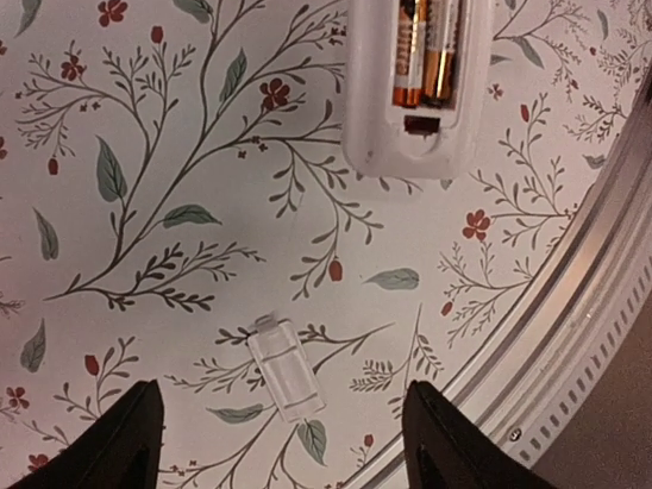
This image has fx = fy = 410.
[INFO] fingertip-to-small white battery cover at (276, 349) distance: 0.10 m
